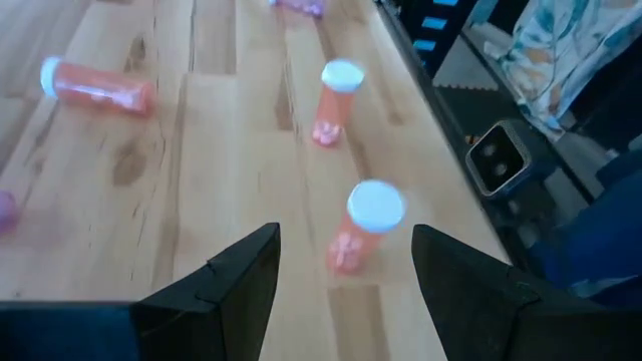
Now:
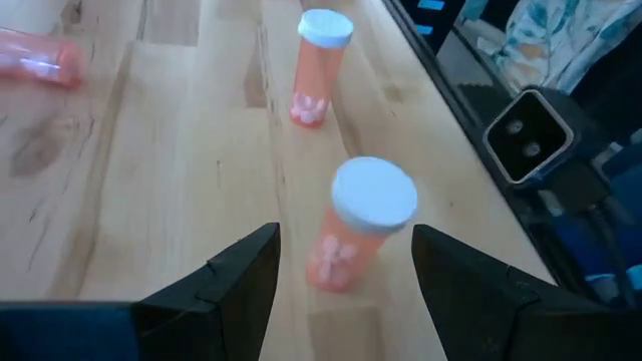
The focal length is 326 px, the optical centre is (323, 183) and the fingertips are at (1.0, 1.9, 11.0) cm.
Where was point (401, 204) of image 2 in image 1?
[393, 211]
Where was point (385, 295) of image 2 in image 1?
[383, 276]
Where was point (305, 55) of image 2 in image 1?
[326, 96]
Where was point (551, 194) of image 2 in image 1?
[514, 204]
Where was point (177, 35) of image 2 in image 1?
[219, 66]
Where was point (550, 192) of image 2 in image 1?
[513, 202]
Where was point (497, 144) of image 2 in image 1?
[477, 162]
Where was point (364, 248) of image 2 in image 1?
[368, 241]
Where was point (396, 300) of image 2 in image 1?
[392, 280]
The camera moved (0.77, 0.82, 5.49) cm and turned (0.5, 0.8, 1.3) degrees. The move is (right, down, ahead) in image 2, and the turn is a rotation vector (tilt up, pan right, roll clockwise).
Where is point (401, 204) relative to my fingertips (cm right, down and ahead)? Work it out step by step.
In image 1: (393, 211)
Lens distortion: small
Corrected for the turn = (393, 211) rotated by (-0.5, -0.8, -1.3) degrees = (389, 212)
Parallax in x = 389 − 401 = -12 px
Pixels from centre = 389 − 323 = 66 px
Depth = (focal length × move right − pixels from centre × move ahead) ÷ parallax = (326 × 0.77 − 66 × 5.49) ÷ (-12) = (251.02 − 362.34) ÷ (-12) = -111.32 ÷ (-12) = 9.3 cm
Right of the camera = (x − centre x) × depth ÷ focal length = (401 − 323) × 9.3 ÷ 326 = 2.2 cm
Down from the camera = (y − centre y) × depth ÷ focal length = (204 − 183) × 9.3 ÷ 326 = 0.6 cm
From the fingertips = (right, down, depth) − fingertips = (2.2, 0.6, 9.3) − (1.0, 1.9, 11.0) = (1.2, -1.3, -1.7) cm
Is that point where the fingertips would close? no
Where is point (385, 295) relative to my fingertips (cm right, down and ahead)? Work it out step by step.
In image 1: (383, 276)
Lens distortion: small
Corrected for the turn = (383, 276) rotated by (-0.5, -0.8, -1.3) degrees = (381, 278)
Parallax in y = 278 − 295 = -17 px
Pixels from centre = 278 − 183 = 95 px
Depth = (focal length × move down − pixels from centre × move ahead) ÷ parallax = (326 × 0.82 − 95 × 5.49) ÷ (-17) = (267.32 − 521.55) ÷ (-17) = -254.23 ÷ (-17) = 15.0 cm
Right of the camera = (x − centre x) × depth ÷ focal length = (385 − 323) × 15.0 ÷ 326 = 2.9 cm
Down from the camera = (y − centre y) × depth ÷ focal length = (295 − 183) × 15.0 ÷ 326 = 5.2 cm
From the fingertips = (right, down, depth) − fingertips = (2.9, 5.2, 15.0) − (1.0, 1.9, 11.0) = (1.9, 3.3, 4.0) cm
Is that point where the fingertips would close? no
